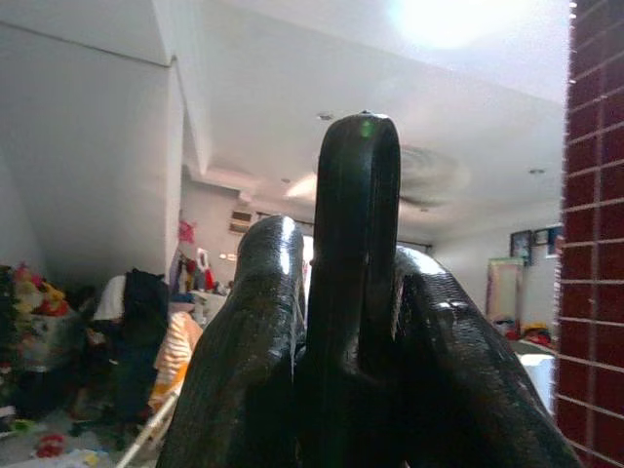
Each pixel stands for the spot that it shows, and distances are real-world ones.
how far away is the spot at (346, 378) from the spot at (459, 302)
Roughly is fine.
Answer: 2 centimeters
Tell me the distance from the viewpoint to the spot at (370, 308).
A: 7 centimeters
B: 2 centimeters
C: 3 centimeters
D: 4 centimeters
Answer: A
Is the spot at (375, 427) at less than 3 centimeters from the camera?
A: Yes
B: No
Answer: B
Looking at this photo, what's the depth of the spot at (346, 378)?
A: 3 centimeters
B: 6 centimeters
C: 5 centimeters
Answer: B
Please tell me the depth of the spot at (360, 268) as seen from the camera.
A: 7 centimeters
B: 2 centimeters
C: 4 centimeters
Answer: A
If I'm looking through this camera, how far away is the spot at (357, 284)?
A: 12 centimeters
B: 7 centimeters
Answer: B
